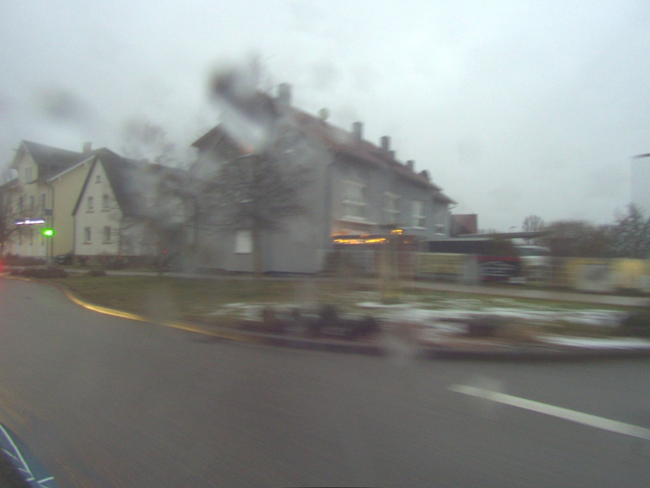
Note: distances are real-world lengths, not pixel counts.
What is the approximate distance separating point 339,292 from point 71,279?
56.2 ft

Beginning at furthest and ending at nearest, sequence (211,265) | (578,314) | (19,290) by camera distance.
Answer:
(211,265), (19,290), (578,314)

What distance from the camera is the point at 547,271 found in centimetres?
1406

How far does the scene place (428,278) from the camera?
1672cm

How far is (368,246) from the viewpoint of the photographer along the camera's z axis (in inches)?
788

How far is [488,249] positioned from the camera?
50.4ft

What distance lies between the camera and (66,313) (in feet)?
33.6

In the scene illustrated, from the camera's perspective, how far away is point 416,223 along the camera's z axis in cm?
3029

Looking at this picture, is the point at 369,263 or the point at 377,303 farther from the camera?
the point at 369,263

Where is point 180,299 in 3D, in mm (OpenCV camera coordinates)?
(-4211, 1579, 11926)

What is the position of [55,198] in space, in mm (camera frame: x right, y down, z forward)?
(-27706, -4601, 42447)

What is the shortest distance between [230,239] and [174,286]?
29.8ft

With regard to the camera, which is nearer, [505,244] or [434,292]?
[434,292]

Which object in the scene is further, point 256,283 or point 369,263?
point 369,263

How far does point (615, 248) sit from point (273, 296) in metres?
11.7

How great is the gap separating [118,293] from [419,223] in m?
22.2

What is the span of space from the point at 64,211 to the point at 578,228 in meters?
46.5

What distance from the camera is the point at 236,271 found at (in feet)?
84.8

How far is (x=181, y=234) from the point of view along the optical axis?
3683 cm

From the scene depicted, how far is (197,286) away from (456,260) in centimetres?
1030

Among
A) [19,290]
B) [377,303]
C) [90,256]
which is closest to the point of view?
[377,303]

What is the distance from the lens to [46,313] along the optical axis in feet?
33.8

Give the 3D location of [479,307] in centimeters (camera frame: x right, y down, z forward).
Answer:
(345, 136, 895)
